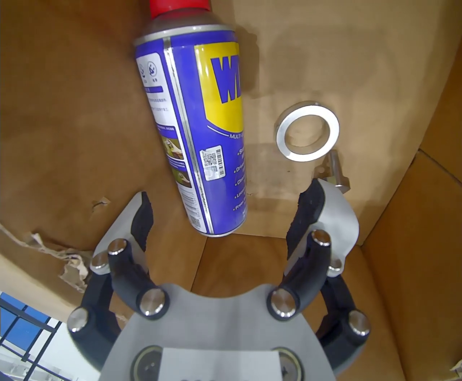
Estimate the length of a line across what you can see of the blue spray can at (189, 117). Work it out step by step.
Physical size ≈ 5.9 cm
Endpoints: (154, 120), (242, 115)
Size in the image = sqrt((242 - 154)^2 + (120 - 115)^2) = 88 px
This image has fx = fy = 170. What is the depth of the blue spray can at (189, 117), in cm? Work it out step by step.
Distance from the camera = focal length * physical size / size in the image = 170 * 5.9 / 88 = 11.4 cm
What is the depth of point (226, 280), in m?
0.221
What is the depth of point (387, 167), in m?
0.154
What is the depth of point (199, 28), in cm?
8.0
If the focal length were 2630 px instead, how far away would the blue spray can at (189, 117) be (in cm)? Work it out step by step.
Distance from the camera = focal length * physical size / size in the image = 2630 * 5.9 / 88 = 176.3 cm
